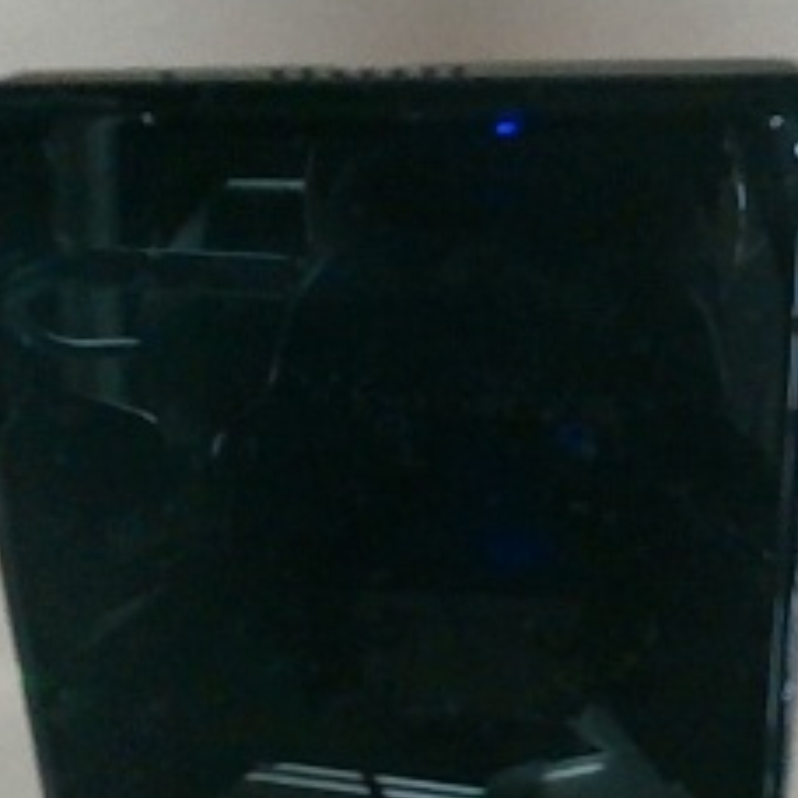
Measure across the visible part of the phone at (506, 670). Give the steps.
True size ≈ 6.8 cm
Edges: (22, 670), (792, 670)
Apparent size = 792 − 22 = 770 px
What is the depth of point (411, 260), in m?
0.105
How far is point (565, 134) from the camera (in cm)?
10.1
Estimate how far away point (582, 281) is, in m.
0.105
